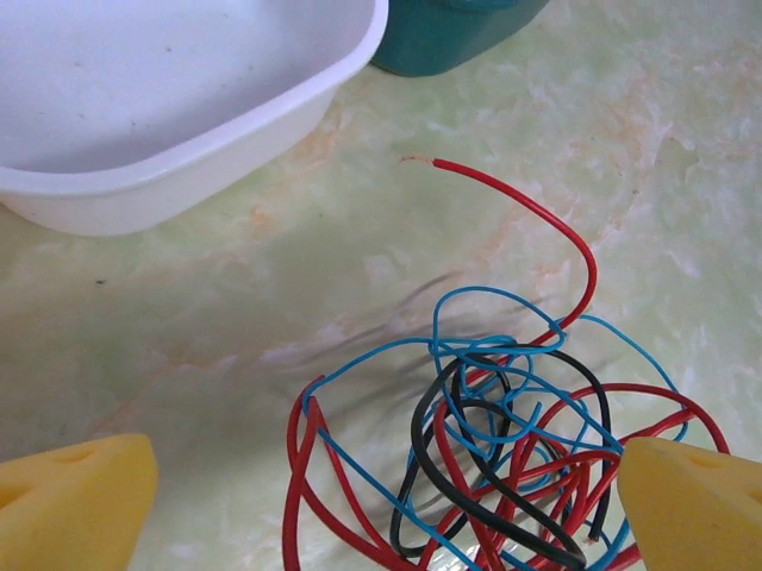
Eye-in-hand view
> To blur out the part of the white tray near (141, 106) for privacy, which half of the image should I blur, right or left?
Left
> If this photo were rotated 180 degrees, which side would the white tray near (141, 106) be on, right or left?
Right
